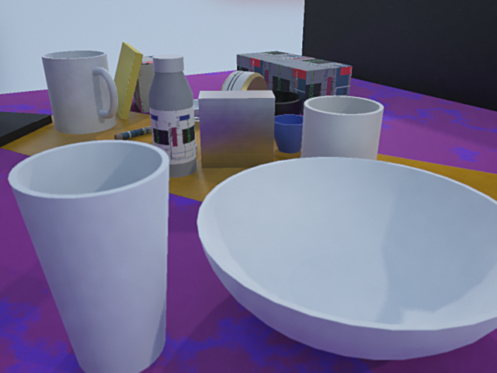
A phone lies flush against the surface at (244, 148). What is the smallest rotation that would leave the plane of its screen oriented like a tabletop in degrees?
90
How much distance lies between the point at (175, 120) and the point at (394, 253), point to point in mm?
240
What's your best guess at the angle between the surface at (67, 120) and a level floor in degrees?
90
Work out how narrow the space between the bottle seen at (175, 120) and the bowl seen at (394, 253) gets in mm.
134
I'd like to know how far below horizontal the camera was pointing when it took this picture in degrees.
25
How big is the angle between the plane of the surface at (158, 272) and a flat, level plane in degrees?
84
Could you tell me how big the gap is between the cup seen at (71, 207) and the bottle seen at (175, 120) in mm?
197
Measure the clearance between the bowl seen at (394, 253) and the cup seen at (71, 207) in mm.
19
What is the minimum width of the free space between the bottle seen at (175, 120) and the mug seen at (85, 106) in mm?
127
